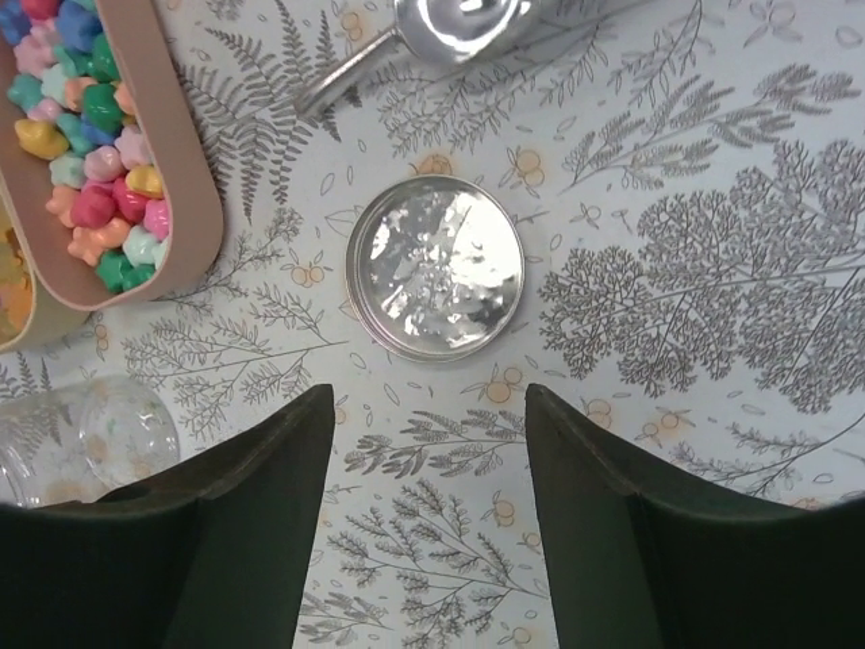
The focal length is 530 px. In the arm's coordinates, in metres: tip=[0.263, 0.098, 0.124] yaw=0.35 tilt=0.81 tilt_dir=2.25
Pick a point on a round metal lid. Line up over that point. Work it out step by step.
Round metal lid: pixel (434, 264)
Where the gripper would land: (503, 346)
Offset right in the image ≈ -0.033 m
Offset up in the image ≈ 0.039 m
Image right, in the arm's axes = (cos(yaw), sin(yaw)) = (cos(0.35), sin(0.35)) = (0.939, 0.343)
Image up, in the arm's axes = (-sin(yaw), cos(yaw)) = (-0.343, 0.939)
Move = offset right * image right + offset up * image up = -0.033 * (0.939, 0.343) + 0.039 * (-0.343, 0.939) = (-0.044, 0.025) m
New position = tip + move = (0.263, 0.098) + (-0.044, 0.025) = (0.219, 0.123) m
Distance to move = sqrt((-0.044)^2 + 0.025^2) = 0.051 m
Lined up before the move (within 0.02 m)? 0.051 >= 0.02, so no
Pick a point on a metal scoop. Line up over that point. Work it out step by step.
Metal scoop: pixel (446, 33)
Where the gripper would land: (503, 346)
Offset right in the image ≈ -0.021 m
Offset up in the image ≈ 0.133 m
Image right, in the arm's axes = (cos(yaw), sin(yaw)) = (cos(0.35), sin(0.35)) = (0.939, 0.343)
Image up, in the arm's axes = (-sin(yaw), cos(yaw)) = (-0.343, 0.939)
Move = offset right * image right + offset up * image up = -0.021 * (0.939, 0.343) + 0.133 * (-0.343, 0.939) = (-0.065, 0.118) m
New position = tip + move = (0.263, 0.098) + (-0.065, 0.118) = (0.198, 0.216) m
Distance to move = sqrt((-0.065)^2 + 0.118^2) = 0.135 m
Lined up before the move (within 0.02 m)? 0.135 >= 0.02, so no
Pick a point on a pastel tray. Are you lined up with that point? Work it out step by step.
Pastel tray: pixel (130, 23)
Where the gripper would land: (503, 346)
Offset right in the image ≈ -0.179 m
Offset up in the image ≈ 0.155 m
Image right, in the arm's axes = (cos(yaw), sin(yaw)) = (cos(0.35), sin(0.35)) = (0.939, 0.343)
Image up, in the arm's axes = (-sin(yaw), cos(yaw)) = (-0.343, 0.939)
Move = offset right * image right + offset up * image up = -0.179 * (0.939, 0.343) + 0.155 * (-0.343, 0.939) = (-0.221, 0.084) m
New position = tip + move = (0.263, 0.098) + (-0.221, 0.084) = (0.042, 0.182) m
Distance to move = sqrt((-0.221)^2 + 0.084^2) = 0.236 m
Lined up (within 0.02 m)? 0.236 >= 0.02, so no
